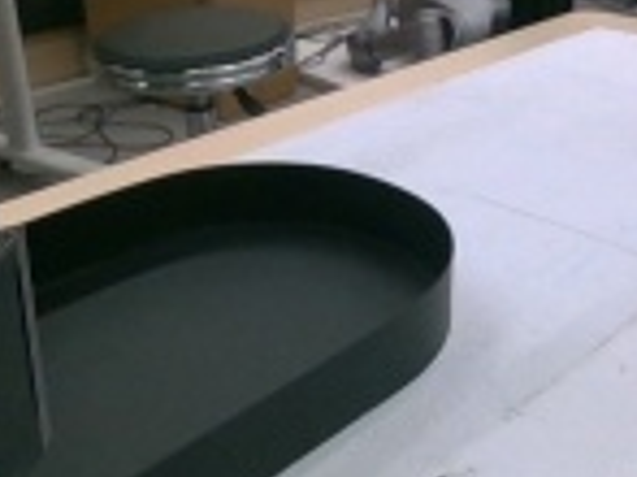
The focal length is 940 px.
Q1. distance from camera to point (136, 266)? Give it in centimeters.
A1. 39.7 centimeters

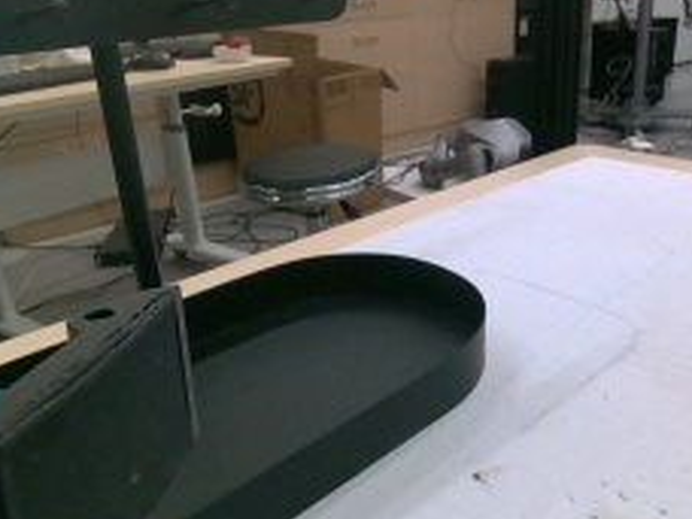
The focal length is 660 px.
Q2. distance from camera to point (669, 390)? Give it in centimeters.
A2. 30.9 centimeters

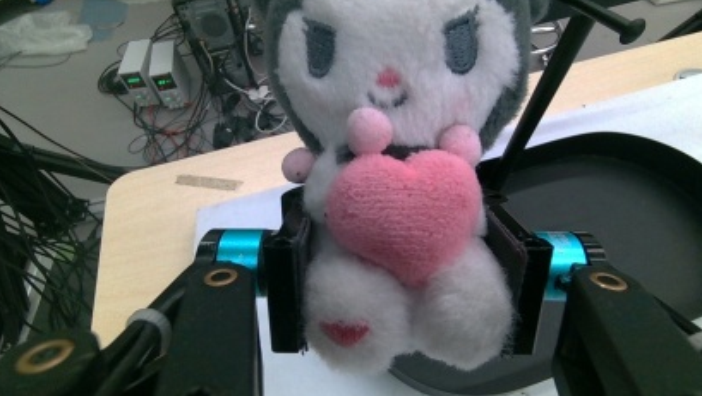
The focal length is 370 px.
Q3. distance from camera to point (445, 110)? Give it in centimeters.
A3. 8.6 centimeters

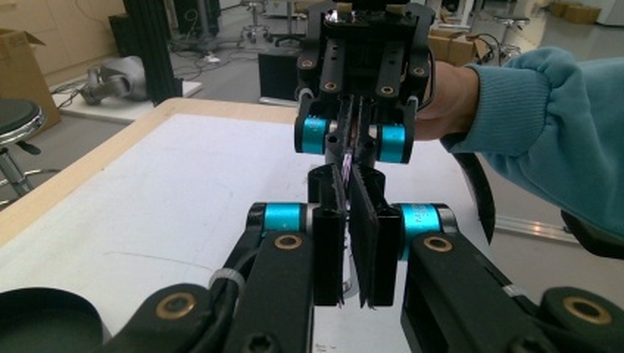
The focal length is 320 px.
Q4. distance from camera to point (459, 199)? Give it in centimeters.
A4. 41.5 centimeters

